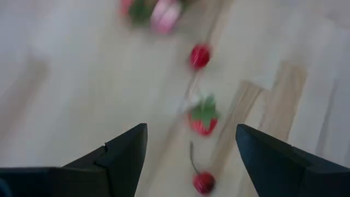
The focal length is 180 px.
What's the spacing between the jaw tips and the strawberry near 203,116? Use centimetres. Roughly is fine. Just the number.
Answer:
7
